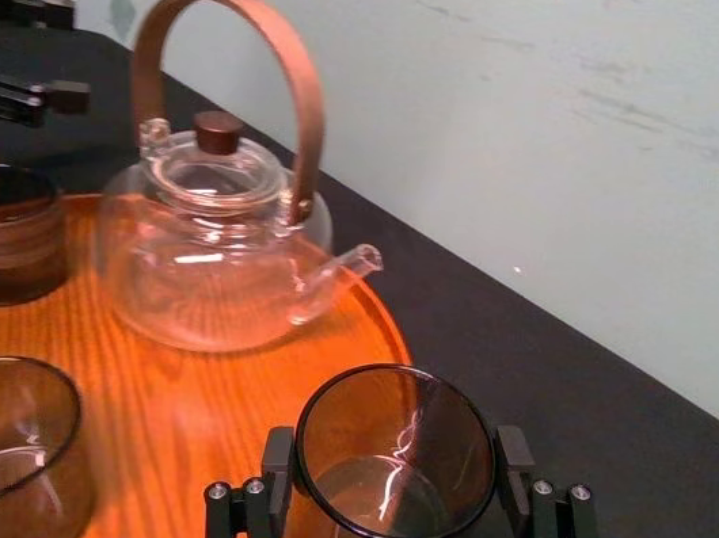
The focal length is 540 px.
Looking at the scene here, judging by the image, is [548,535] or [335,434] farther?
[335,434]

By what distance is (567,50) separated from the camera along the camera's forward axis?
1.202 ft

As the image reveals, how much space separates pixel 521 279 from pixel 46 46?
2.186 ft

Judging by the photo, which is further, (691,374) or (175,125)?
(175,125)

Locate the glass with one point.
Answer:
(394, 432)

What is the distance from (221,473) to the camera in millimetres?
256

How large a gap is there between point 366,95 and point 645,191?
25.7 cm

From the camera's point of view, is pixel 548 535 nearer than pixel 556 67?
Yes

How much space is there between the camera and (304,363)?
32.4 centimetres

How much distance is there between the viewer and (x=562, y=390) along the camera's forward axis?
351 millimetres

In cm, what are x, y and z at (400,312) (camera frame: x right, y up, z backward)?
(3.0, -3.2, -38.9)

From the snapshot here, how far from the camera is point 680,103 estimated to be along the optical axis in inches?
13.00

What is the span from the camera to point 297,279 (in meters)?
0.30

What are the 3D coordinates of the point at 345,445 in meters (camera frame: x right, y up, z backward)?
(-0.005, -0.065, -0.196)

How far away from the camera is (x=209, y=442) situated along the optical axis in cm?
26.8

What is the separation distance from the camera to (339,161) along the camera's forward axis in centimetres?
54.7

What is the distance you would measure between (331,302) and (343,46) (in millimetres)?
293

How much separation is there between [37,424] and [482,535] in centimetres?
21.2
